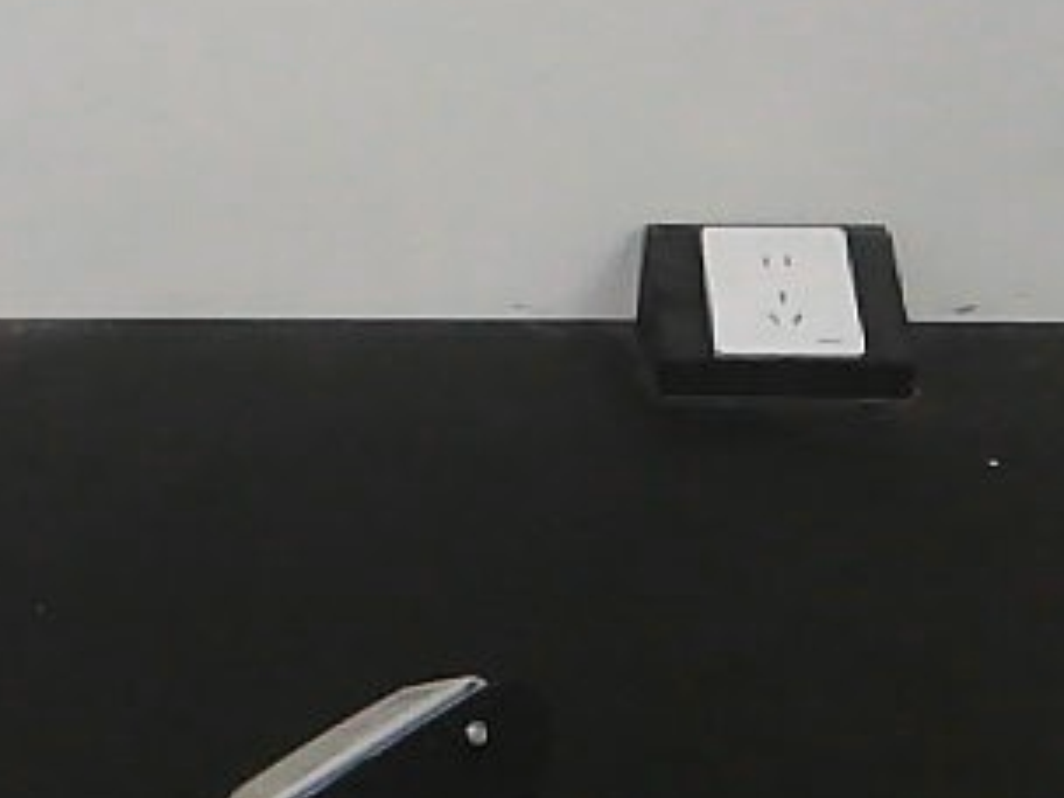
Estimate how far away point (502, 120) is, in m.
1.02
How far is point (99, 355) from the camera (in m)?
1.04
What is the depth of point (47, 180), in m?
1.04
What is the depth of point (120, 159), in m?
1.04
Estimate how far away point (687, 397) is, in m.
0.99
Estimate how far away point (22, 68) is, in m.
1.01
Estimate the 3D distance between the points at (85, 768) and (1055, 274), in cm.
67.2
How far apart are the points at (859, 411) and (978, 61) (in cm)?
21.8
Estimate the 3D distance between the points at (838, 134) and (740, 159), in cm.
5.9
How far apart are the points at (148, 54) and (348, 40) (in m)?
0.12
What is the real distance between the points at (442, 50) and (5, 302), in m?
0.32
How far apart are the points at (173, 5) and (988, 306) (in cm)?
53.9
